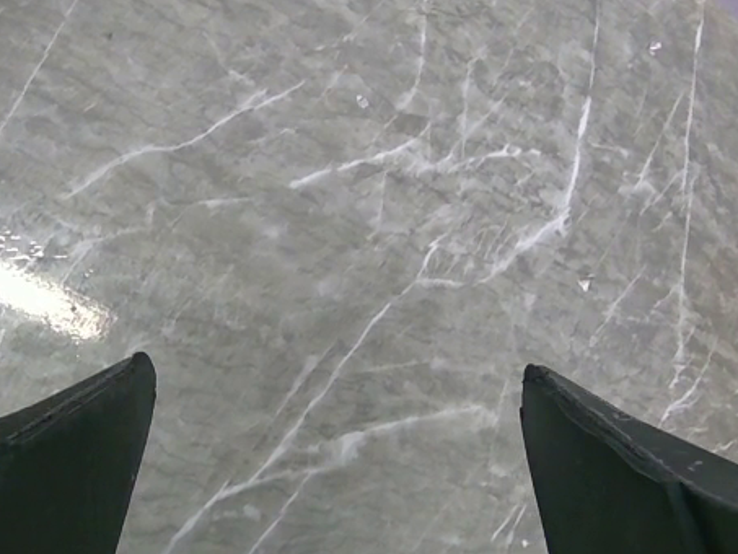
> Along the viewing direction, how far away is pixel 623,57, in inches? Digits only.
17.8
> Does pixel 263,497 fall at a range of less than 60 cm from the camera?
yes
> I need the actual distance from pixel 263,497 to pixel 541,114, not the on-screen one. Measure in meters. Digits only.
0.283
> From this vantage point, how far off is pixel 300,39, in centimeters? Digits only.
33.5
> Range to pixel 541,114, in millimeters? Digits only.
405
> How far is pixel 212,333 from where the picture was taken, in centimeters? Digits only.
28.8
